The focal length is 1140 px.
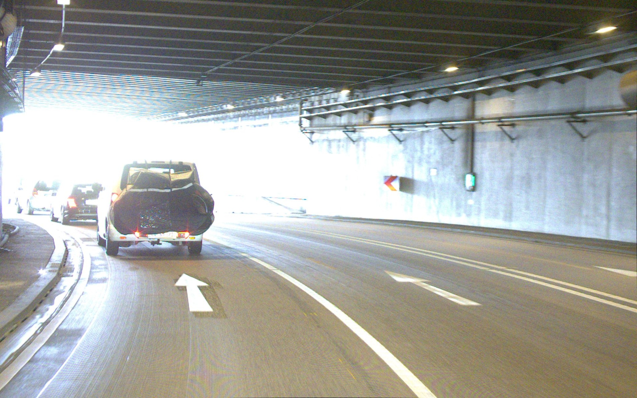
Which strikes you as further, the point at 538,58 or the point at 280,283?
the point at 538,58

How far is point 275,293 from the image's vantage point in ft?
49.3

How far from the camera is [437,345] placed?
10.4 m

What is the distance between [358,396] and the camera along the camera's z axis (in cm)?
805

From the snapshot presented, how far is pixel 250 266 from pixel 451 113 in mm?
17709

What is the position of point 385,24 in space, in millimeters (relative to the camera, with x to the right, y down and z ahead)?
(1525, -3770, 25242)

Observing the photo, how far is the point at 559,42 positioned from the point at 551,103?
1721mm

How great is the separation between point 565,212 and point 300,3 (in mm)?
9721

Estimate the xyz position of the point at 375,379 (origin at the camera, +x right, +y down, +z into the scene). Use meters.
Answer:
(0.46, 1.41, 8.76)

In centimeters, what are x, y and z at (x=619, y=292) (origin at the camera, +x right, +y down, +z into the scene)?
(402, 128, 1508)

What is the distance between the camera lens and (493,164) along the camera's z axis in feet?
108

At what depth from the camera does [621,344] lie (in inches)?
414

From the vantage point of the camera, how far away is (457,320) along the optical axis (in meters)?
12.2

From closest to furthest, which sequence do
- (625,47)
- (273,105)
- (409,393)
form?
(409,393)
(625,47)
(273,105)

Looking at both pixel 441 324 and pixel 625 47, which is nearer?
pixel 441 324

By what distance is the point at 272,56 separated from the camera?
3340 centimetres

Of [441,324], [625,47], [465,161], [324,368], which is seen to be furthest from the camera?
[465,161]

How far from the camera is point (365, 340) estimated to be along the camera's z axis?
10808 mm

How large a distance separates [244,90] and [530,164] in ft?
60.2

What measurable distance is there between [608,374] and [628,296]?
19.7 ft

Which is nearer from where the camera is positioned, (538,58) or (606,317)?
(606,317)

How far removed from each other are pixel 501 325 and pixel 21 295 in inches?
233

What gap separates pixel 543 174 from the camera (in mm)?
29850
